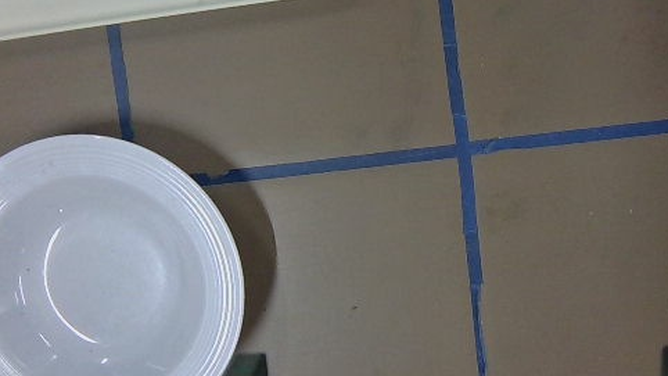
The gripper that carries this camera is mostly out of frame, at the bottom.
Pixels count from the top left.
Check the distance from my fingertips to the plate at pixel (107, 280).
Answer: ~409 millimeters
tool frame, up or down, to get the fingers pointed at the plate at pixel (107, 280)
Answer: down
